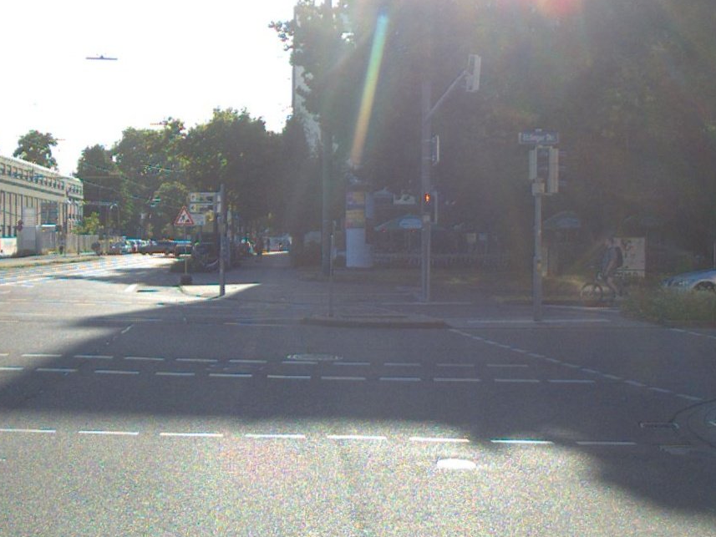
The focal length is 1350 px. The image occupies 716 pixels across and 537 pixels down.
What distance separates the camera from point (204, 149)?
253 feet

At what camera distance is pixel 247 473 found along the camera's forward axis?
30.7 feet

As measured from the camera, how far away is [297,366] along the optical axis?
1768 cm

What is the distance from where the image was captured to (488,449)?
1087cm

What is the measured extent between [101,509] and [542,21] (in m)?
40.7

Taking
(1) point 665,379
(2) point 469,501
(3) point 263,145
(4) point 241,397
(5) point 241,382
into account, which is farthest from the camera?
(3) point 263,145

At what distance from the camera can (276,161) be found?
7787cm

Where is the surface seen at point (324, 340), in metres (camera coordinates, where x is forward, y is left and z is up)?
(21.49, 0.53, -1.09)

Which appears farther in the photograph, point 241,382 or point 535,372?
point 535,372

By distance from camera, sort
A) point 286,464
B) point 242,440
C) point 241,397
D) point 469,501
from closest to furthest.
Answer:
point 469,501 → point 286,464 → point 242,440 → point 241,397

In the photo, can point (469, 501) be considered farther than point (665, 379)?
No

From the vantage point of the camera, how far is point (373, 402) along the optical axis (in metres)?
13.8

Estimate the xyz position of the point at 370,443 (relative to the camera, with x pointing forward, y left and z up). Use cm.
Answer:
(1098, -10, -135)

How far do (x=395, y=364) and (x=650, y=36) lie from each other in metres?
27.2

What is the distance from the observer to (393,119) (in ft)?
163

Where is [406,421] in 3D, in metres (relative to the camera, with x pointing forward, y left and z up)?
(12.38, -0.44, -1.33)

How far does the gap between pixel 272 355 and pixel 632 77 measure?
1008 inches

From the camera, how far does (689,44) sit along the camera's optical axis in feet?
138

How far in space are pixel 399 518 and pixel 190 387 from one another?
7226mm

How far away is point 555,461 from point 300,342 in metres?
11.1

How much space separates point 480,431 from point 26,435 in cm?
391

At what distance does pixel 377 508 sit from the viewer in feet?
27.4

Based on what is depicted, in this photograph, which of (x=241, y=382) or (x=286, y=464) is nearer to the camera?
(x=286, y=464)
